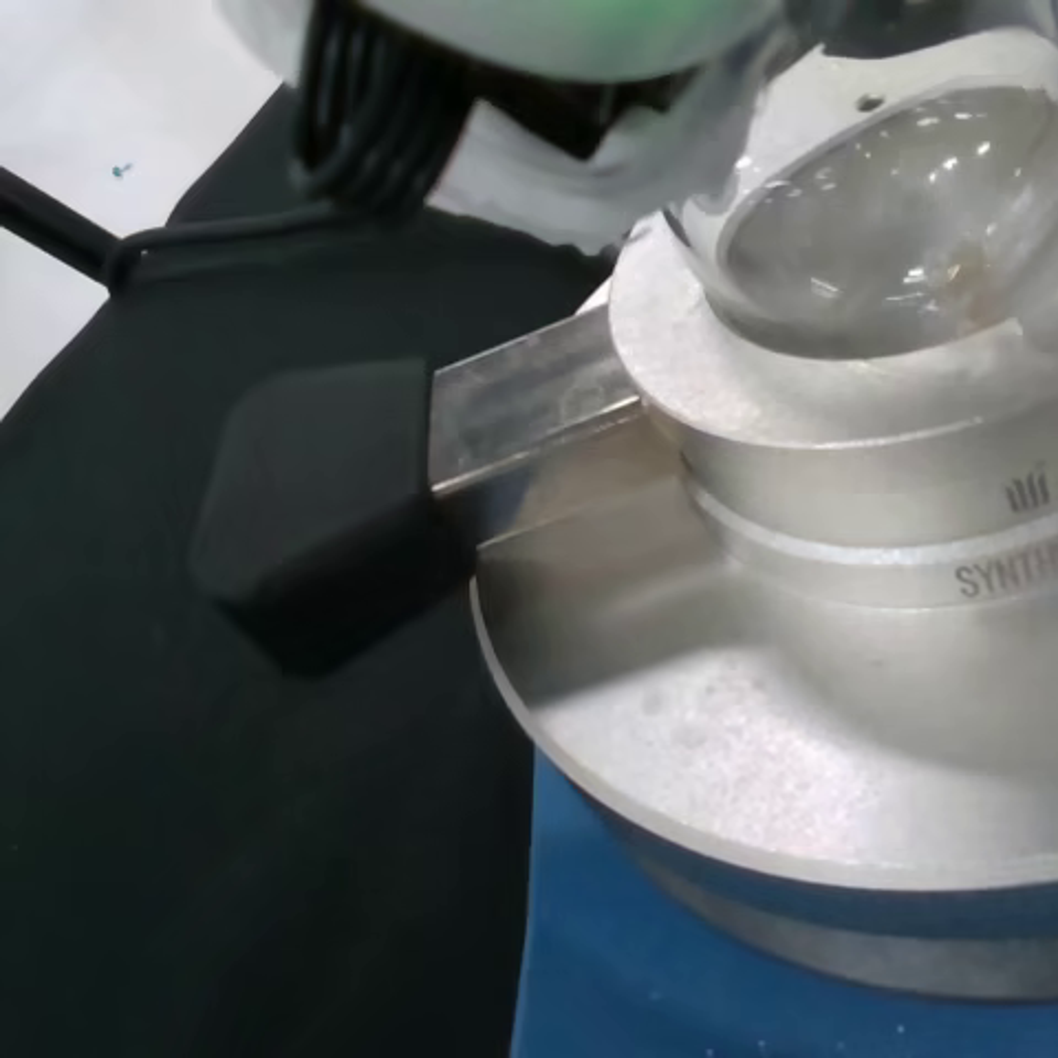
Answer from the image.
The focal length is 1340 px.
If the metal block at (968, 508) and the black grip swapped places, would the metal block at (968, 508) end up farther left in the picture? Yes
Listing them left to right as the camera sees them, which should I name first, the black grip or the metal block at (968, 508)? The black grip
